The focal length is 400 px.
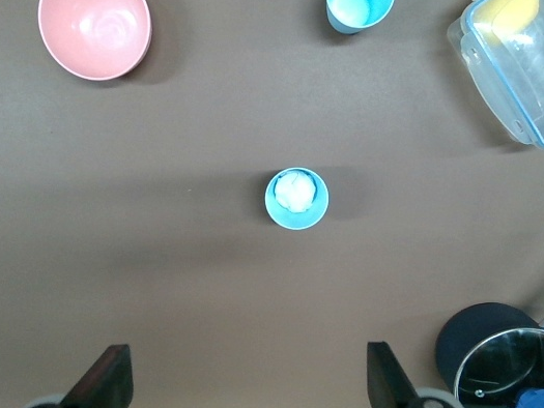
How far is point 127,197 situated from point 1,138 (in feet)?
0.630

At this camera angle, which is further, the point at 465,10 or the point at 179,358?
the point at 179,358

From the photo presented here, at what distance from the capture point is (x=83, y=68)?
1.669 ft

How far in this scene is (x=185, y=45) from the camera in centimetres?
52.7

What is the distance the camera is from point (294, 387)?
2.051ft

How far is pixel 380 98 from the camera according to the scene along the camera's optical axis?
53.3 cm

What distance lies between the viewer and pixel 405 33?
0.515 meters

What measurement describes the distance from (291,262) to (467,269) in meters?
0.257

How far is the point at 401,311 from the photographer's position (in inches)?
23.39

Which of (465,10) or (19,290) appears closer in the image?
(465,10)

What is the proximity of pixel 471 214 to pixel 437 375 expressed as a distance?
25.7 cm

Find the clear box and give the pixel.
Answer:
(538, 46)

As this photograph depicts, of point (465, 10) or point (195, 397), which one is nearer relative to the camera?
point (465, 10)

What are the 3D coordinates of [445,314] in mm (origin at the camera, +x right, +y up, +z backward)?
(259, -165, -593)

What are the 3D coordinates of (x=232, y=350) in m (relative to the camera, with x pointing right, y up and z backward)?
(-0.060, -0.225, -0.615)

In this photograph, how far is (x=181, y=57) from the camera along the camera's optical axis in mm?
530

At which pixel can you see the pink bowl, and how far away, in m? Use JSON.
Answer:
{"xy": [95, 20], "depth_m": 0.515}

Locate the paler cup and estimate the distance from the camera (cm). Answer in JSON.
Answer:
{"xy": [295, 200], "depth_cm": 54.3}

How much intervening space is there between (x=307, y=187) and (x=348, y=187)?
0.206ft

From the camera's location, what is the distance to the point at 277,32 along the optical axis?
0.520 m
